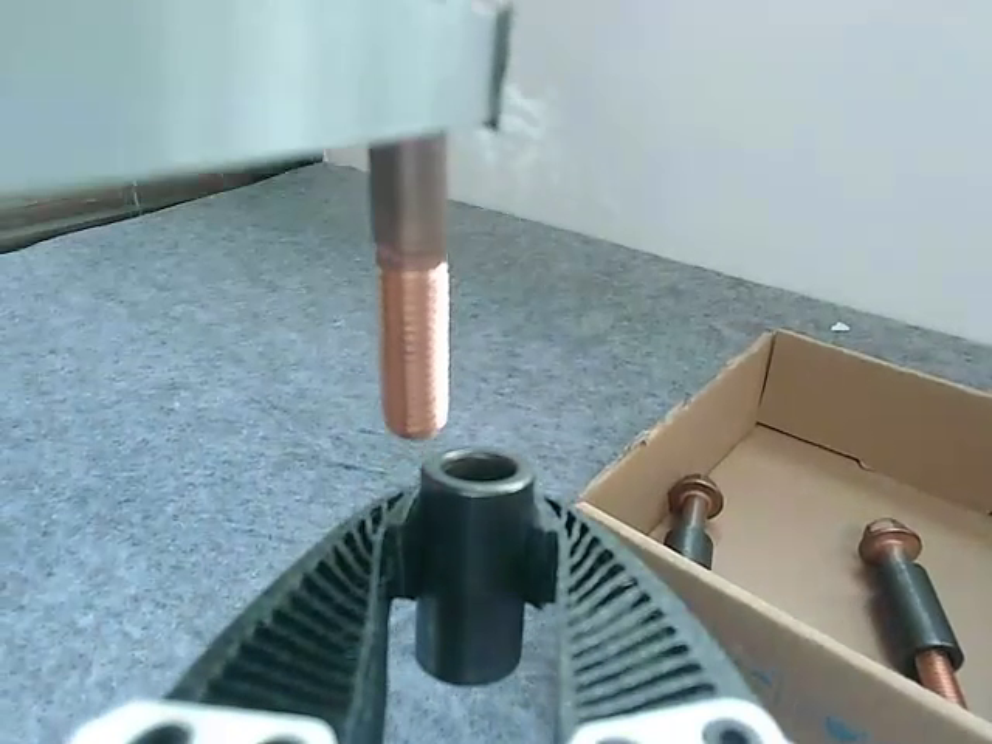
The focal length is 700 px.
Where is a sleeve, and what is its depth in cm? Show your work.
Pixel: (473, 575)
Opposite edges: (464, 684), (491, 451)
Apparent span = sqrt((491 - 464)^2 + (684 - 451)^2) = 235 px
True span: about 3.9 cm
Distance = focal length * true span / apparent span = 700 * 3.9 / 235 = 11.6 cm
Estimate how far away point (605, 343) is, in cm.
41.7
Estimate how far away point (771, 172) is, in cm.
44.2
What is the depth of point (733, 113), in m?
0.441
